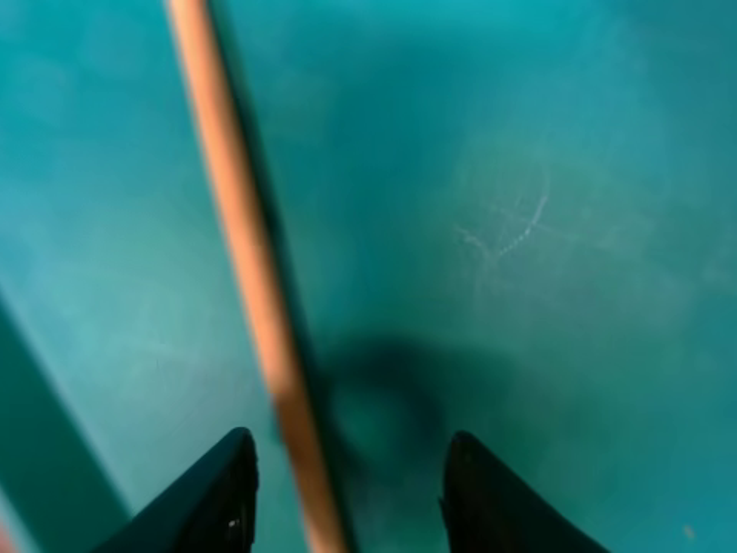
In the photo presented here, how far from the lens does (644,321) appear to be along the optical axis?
98 millimetres

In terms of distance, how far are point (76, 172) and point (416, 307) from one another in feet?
0.24

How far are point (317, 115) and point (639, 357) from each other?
0.08 metres

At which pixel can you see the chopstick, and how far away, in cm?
(246, 263), 9.8 cm

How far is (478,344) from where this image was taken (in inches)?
3.94

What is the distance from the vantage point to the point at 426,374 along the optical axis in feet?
0.33

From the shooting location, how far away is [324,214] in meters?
0.10

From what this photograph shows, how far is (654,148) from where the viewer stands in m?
0.09

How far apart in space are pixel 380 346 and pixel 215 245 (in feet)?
0.13

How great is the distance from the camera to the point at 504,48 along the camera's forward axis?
9.0cm

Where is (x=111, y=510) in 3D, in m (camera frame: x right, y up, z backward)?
(-0.057, -0.052, -0.108)

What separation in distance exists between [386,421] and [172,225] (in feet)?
0.19

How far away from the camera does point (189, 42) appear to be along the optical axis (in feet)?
0.30

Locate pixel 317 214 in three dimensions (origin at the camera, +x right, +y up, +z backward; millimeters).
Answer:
(-10, 12, -96)

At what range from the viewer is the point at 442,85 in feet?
0.30
